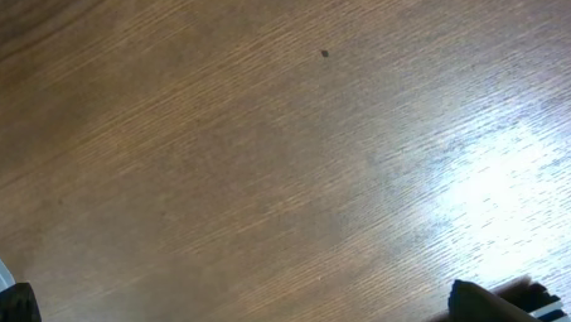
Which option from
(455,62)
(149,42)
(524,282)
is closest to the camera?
(149,42)

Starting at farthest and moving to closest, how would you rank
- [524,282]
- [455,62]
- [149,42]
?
[524,282]
[455,62]
[149,42]

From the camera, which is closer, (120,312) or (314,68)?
(314,68)

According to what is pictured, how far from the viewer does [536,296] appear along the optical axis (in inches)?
12.49

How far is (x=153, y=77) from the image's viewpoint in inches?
10.45

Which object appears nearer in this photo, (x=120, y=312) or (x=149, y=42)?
(x=149, y=42)

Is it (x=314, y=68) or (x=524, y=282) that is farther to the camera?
(x=524, y=282)

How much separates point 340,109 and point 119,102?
150 millimetres

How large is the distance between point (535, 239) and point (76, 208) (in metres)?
0.329

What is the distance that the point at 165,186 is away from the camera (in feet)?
0.924

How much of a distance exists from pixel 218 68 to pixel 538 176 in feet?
0.759

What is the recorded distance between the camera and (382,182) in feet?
0.967

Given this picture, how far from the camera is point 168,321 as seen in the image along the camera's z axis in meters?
0.304

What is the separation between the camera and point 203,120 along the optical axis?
0.274 m

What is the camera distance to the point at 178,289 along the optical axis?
0.299 meters

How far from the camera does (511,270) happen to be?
0.317 meters

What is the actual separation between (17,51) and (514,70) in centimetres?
33.1

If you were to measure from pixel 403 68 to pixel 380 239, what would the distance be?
119 mm

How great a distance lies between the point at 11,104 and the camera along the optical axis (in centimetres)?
26.0

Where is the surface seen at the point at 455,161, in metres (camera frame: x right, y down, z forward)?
(0.115, 0.000, 0.296)

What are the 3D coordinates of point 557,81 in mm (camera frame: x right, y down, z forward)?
(177, -52, 290)

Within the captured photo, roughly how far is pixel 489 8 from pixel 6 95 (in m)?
0.325

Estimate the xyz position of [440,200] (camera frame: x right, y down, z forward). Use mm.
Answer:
(107, 27, 301)
